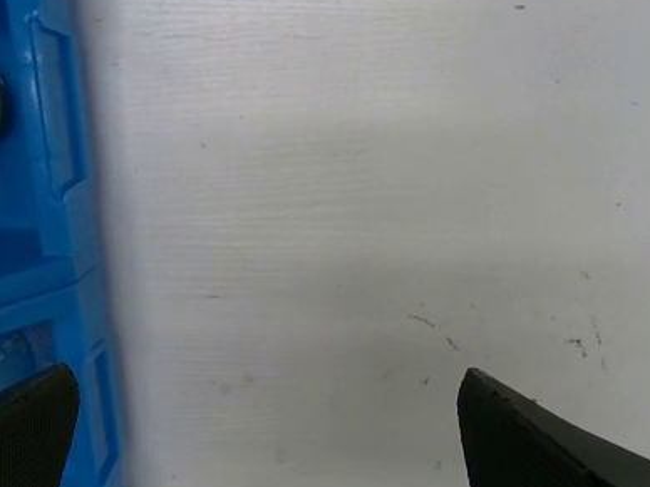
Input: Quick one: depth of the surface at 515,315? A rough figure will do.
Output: It's roughly 0.36 m from the lens.
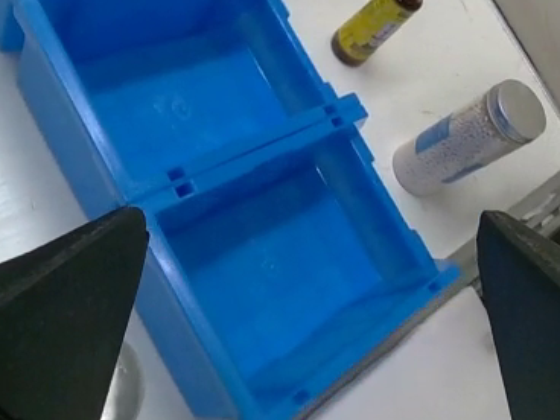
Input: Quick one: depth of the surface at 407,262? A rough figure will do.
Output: It's roughly 0.51 m from the lens.
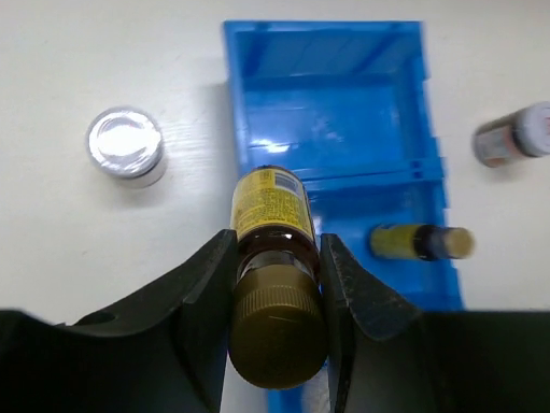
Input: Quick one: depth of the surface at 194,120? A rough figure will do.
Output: It's roughly 0.48 m from the lens.
